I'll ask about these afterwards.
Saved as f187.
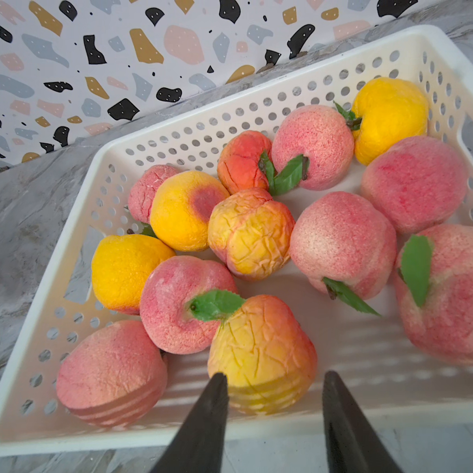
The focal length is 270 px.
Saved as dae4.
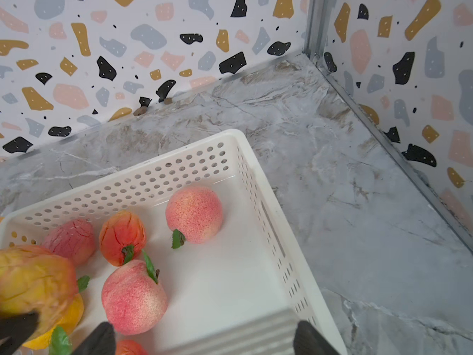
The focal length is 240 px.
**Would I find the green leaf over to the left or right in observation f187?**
right

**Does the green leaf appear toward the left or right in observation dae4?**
left

